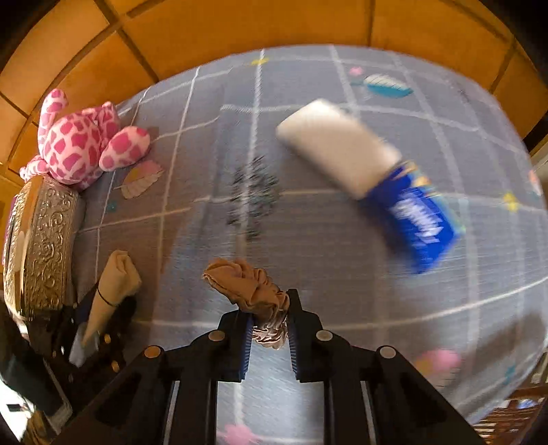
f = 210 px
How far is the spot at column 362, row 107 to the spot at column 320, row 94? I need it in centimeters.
My estimate is 4.9 cm.
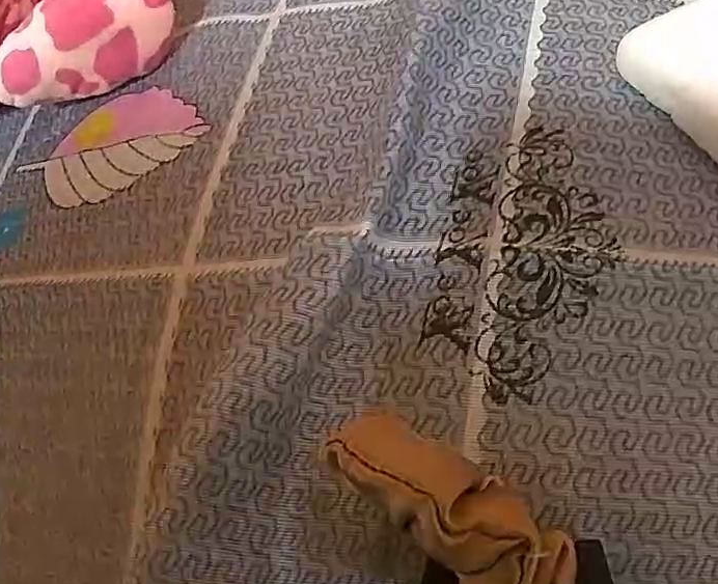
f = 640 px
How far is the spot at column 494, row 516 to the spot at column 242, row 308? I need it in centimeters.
My estimate is 8.6 cm.
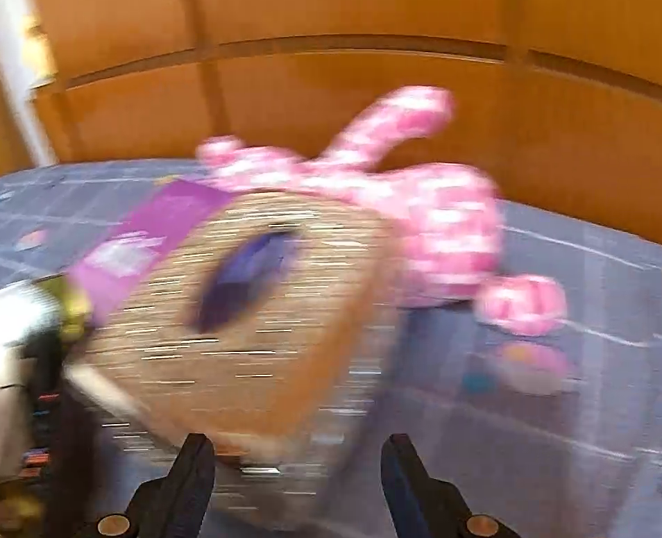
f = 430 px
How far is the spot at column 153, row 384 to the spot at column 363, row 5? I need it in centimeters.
My estimate is 42.0 cm.
